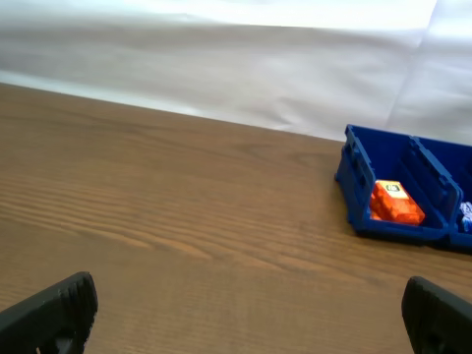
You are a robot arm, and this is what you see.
Q: Tell me the sideways offset of the orange box near 394,206 relative to the end effector. (Unit: m)
A: right 0.161
Q: What's the along-axis gap between the gripper tips and the orange box near 394,206 in m? Leave out the unit.
A: 0.256
